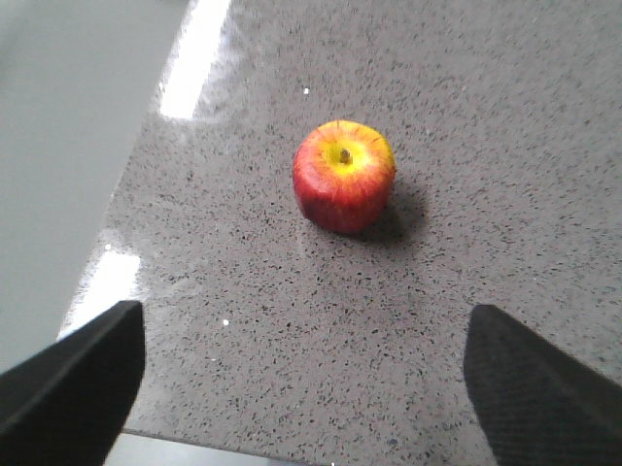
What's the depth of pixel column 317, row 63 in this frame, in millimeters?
430 millimeters
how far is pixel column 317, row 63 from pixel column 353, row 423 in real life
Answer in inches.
11.7 inches
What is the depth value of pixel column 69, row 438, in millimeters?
83 millimeters
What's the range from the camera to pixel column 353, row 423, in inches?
11.3 inches
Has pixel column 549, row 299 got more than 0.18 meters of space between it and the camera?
yes
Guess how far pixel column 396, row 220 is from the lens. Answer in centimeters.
35.3 centimeters
